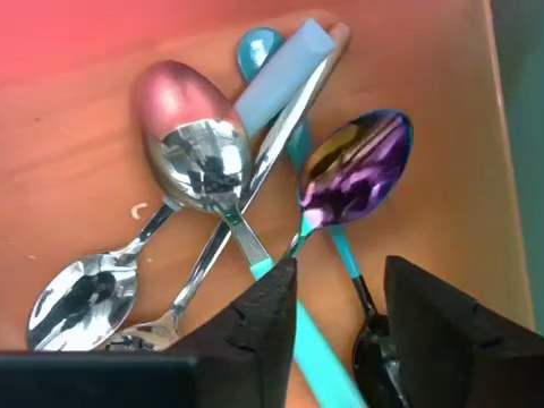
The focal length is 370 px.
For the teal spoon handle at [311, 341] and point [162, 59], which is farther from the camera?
The teal spoon handle at [311, 341].

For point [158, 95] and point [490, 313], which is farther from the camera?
Point [158, 95].

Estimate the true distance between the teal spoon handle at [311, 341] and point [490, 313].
0.113 m.

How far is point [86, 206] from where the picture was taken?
0.148 m.

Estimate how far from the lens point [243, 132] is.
0.139 m.

